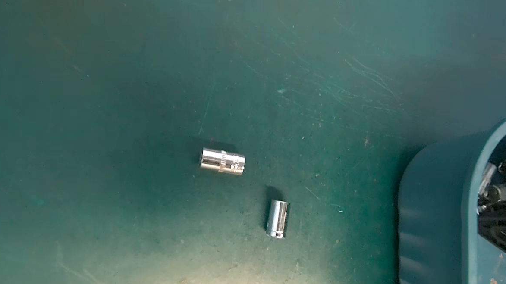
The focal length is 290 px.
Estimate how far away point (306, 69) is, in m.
0.186
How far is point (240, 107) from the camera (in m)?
0.174
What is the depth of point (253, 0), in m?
0.175
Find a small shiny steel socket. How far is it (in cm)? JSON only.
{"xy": [218, 160], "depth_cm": 16.3}
